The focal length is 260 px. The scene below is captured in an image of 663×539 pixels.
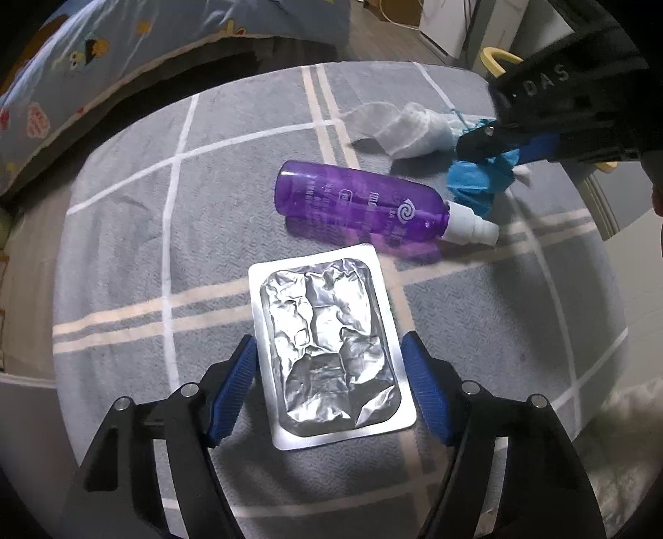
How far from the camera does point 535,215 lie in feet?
0.485

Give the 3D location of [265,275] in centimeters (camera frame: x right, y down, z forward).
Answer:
(-3.5, 0.1, 13.1)

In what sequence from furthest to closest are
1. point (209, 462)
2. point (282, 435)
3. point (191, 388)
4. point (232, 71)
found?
point (232, 71)
point (282, 435)
point (191, 388)
point (209, 462)

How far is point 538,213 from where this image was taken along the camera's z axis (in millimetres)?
148

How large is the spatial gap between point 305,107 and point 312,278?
149 mm

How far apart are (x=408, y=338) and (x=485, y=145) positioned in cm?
10.9

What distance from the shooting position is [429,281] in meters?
0.133

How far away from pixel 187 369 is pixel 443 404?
0.122 metres

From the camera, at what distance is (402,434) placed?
4.15 inches

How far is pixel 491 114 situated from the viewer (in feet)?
0.607

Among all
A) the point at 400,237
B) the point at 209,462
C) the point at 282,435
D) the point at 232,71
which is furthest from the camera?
the point at 232,71

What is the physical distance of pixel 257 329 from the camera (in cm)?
12.2

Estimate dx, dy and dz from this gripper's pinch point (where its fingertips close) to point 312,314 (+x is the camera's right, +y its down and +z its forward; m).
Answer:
(-0.009, -0.015, -0.008)

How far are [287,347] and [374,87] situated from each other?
0.755 feet

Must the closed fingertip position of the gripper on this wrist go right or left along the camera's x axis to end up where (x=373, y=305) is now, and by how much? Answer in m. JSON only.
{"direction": "right", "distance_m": 0.021}

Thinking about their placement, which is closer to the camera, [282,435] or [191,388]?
[191,388]

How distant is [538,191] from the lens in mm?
156

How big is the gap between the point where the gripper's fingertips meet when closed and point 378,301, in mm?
32

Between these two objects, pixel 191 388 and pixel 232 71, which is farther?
pixel 232 71

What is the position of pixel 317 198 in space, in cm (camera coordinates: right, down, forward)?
(-0.7, -3.7, 12.0)

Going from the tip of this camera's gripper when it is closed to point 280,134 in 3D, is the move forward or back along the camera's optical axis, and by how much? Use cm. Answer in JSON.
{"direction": "forward", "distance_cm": 3.7}

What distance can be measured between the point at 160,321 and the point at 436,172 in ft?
0.661

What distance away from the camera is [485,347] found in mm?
120

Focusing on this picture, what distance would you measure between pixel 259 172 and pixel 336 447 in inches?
6.64

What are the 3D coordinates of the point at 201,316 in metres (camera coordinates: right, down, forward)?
(-0.070, 0.023, 0.124)

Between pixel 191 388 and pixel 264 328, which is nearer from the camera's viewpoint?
pixel 191 388

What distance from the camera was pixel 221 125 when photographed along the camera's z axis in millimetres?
172
